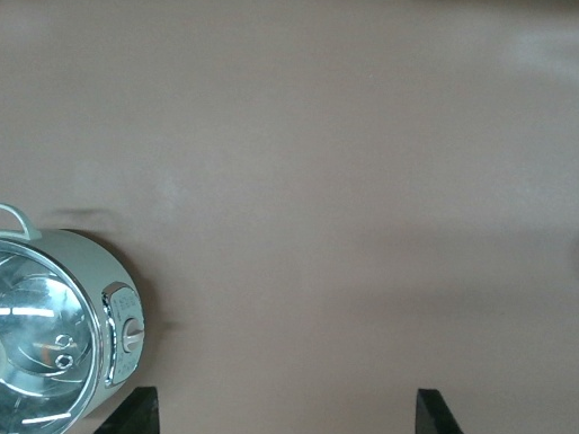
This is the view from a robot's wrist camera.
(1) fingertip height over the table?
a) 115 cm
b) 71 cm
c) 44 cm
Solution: c
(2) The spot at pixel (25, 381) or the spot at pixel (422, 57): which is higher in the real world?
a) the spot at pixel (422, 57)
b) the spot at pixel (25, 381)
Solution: b
